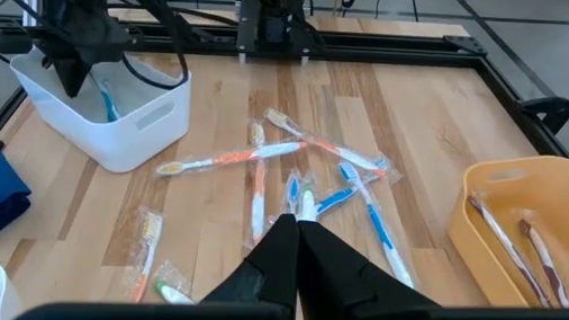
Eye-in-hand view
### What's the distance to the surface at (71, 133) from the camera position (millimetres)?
424 mm

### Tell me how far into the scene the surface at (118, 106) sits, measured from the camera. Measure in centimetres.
49.8 cm

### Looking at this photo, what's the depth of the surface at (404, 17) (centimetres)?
292.2 cm

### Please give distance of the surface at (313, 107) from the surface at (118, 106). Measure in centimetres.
27.8 cm

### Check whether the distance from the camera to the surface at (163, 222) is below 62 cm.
yes

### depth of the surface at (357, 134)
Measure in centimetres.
51.2 cm

